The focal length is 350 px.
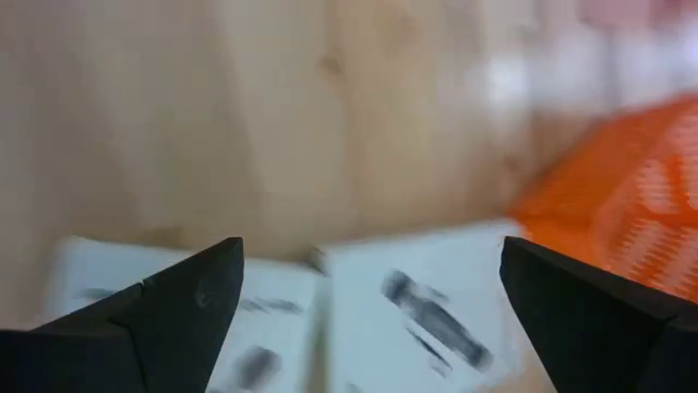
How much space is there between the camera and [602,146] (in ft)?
0.708

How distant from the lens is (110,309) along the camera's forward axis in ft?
0.205

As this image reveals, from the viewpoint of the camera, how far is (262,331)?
145 mm

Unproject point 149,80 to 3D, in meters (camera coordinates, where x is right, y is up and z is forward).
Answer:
(-0.069, 0.040, 0.122)

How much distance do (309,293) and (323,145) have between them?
0.063 metres

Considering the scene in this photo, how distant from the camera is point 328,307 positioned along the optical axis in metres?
0.155

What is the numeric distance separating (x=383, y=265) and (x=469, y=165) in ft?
0.247

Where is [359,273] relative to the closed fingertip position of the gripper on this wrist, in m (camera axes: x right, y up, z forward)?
(-0.005, -0.016, 0.050)

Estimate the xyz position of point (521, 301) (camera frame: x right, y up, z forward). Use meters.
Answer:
(0.049, -0.029, 0.098)

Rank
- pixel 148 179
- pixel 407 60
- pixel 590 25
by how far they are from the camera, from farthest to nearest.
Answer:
pixel 590 25
pixel 407 60
pixel 148 179

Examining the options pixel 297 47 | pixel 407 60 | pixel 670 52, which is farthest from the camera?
pixel 670 52

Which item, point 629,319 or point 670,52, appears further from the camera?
point 670,52

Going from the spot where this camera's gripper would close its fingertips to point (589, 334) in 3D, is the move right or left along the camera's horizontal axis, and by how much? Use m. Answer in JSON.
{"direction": "right", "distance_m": 0.040}

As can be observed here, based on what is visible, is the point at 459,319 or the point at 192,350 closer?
the point at 192,350

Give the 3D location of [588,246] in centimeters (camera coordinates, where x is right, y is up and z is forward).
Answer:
(11.7, -2.4, 17.1)

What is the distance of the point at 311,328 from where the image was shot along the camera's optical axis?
0.154 metres

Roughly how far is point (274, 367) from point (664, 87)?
35.7 centimetres

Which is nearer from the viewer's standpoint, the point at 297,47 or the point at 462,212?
the point at 297,47

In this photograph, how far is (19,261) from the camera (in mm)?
110

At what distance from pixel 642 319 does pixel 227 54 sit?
0.467 ft

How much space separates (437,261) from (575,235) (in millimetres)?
69

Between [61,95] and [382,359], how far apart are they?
0.163 metres

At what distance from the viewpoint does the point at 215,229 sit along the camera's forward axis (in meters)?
0.136

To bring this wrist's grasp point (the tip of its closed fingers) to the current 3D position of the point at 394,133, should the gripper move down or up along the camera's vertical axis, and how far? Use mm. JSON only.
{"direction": "up", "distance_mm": 48}

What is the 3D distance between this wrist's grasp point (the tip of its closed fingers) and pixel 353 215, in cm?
5.5

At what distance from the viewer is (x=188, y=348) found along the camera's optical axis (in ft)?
0.242

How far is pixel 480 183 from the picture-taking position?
0.651 feet
